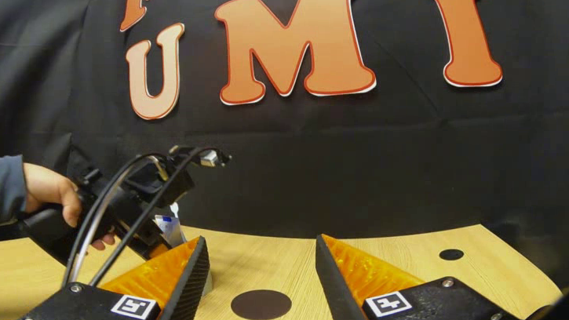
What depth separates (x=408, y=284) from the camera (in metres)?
0.090

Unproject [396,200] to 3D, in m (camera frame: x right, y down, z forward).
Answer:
(0.251, 0.107, 0.519)

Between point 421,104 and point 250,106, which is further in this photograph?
point 250,106

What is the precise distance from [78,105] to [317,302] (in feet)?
3.433

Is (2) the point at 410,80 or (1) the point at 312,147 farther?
(1) the point at 312,147

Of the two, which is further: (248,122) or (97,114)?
(97,114)

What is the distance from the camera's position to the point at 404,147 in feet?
1.576

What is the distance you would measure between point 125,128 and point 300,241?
0.702 meters

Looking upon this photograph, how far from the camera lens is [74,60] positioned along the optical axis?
2.247ft

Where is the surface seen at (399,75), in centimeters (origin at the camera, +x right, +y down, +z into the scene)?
(23.3, -18.1, 43.8)

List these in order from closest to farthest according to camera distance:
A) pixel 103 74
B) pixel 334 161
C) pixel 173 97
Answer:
1. pixel 334 161
2. pixel 173 97
3. pixel 103 74

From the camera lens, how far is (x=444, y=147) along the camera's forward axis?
450 millimetres

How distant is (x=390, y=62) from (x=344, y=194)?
333mm

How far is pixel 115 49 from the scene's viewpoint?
69.4 centimetres

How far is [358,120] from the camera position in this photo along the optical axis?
496mm

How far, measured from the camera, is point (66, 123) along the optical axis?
685 mm

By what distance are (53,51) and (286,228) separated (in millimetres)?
1143

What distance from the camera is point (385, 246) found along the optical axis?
0.513 m

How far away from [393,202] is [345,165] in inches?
5.92

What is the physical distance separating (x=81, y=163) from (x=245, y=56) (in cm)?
78.1

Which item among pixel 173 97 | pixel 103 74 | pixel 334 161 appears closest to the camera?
pixel 334 161

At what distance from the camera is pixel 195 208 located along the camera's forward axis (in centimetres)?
70.6

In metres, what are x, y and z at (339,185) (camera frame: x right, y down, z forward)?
(0.123, 0.066, 0.552)
